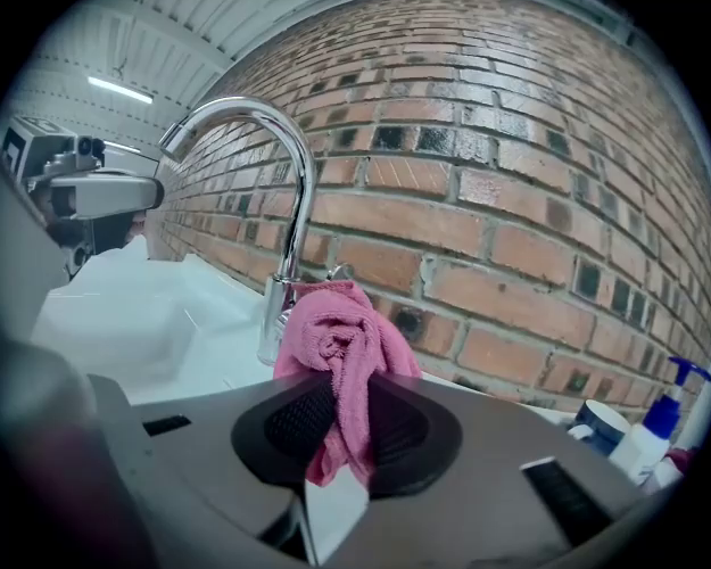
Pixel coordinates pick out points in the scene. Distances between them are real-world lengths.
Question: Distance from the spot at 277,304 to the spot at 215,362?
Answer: 13 centimetres

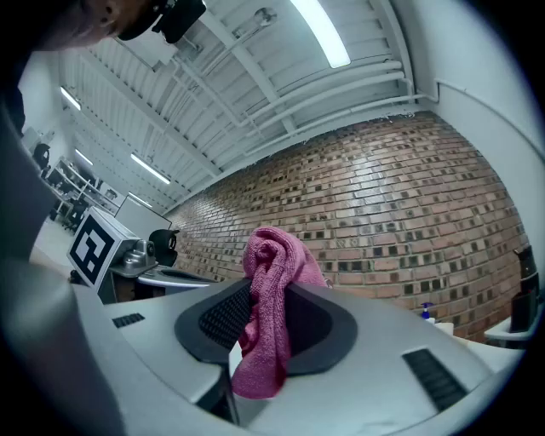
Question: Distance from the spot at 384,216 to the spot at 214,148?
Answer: 254 centimetres

